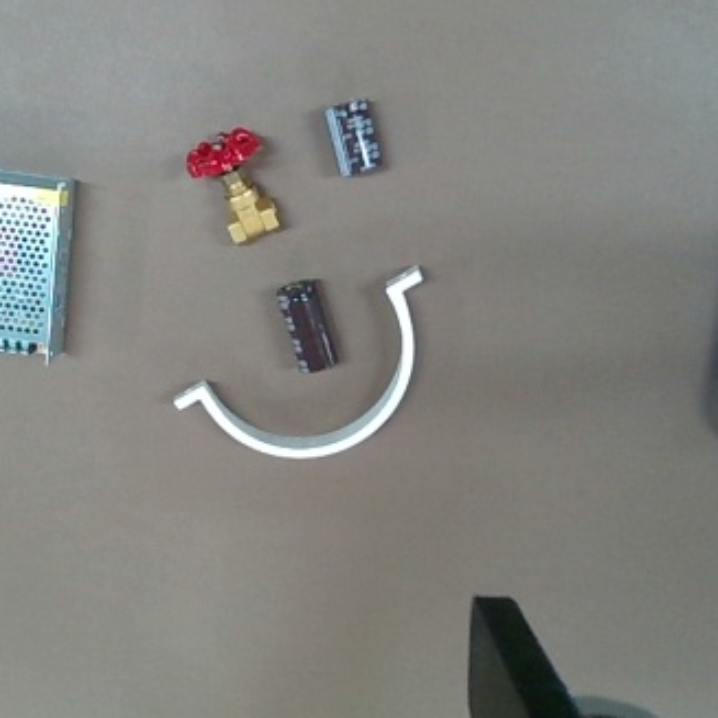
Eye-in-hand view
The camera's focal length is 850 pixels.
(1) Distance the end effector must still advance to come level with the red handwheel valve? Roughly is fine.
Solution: 0.41m
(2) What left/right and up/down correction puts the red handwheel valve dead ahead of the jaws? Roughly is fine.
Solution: 0.03m left and 0.13m up
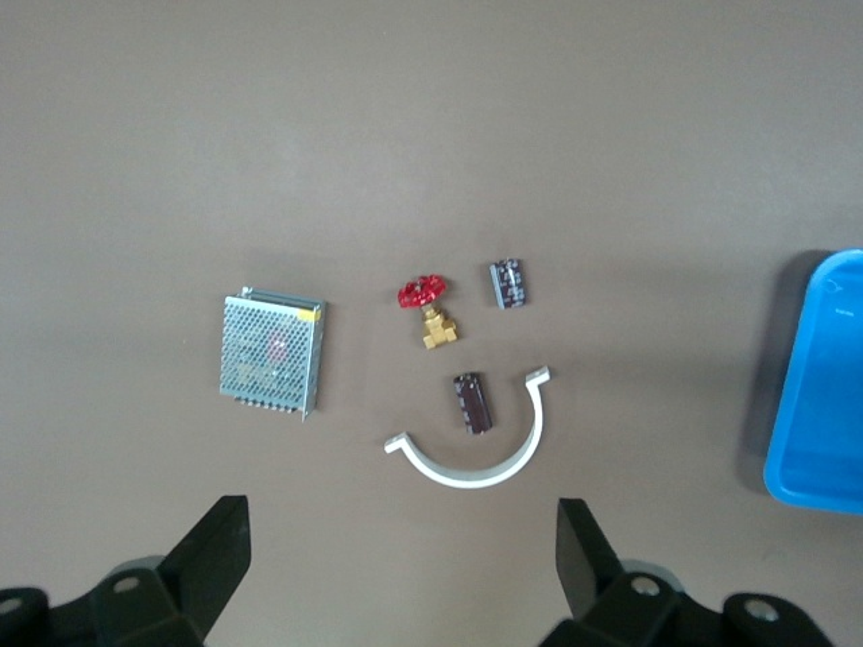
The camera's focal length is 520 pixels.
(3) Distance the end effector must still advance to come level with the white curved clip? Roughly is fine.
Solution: 0.41m
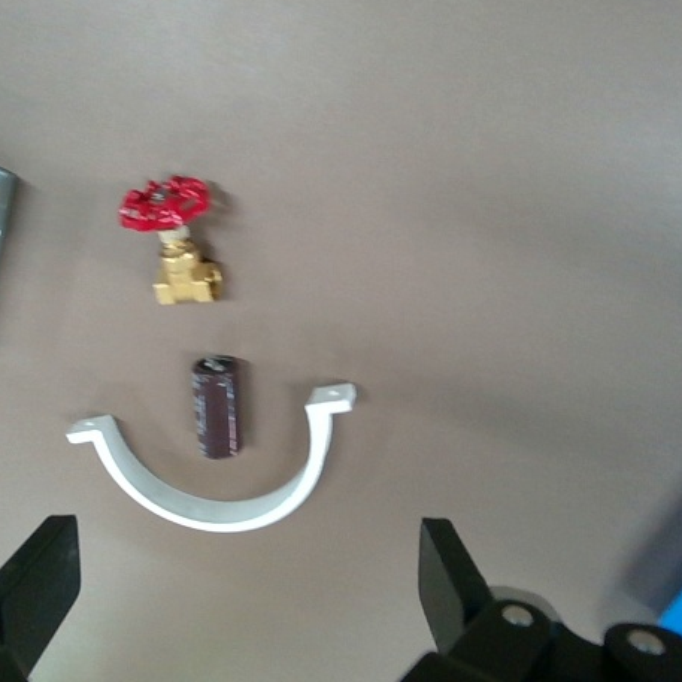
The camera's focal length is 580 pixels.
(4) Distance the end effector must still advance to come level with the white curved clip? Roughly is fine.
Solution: 0.24m
